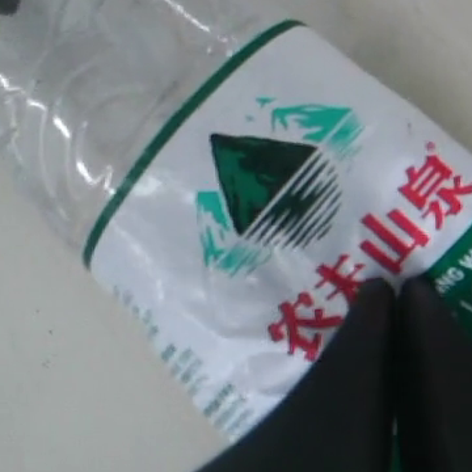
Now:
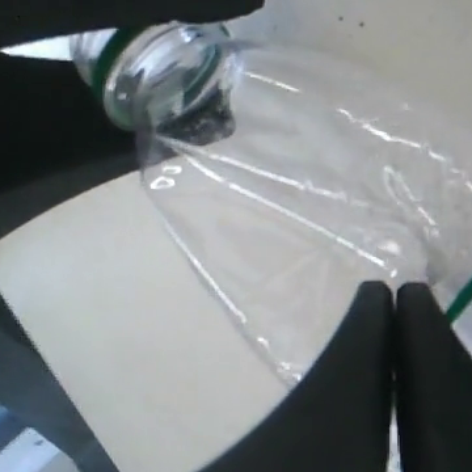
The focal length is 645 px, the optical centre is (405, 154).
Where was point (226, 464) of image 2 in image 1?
on the gripper
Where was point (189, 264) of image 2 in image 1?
out of view
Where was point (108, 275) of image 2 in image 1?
out of view
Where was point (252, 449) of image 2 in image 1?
on the gripper
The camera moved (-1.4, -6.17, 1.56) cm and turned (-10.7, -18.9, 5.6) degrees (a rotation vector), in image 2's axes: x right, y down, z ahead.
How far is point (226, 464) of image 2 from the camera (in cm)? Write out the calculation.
Match in image 1: it moves with the camera, so can't triangulate
Depth by eye ~ 6.4 cm
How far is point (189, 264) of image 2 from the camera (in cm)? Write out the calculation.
Match in image 1: out of view, so can't triangulate
Depth by eye ~ 21.6 cm
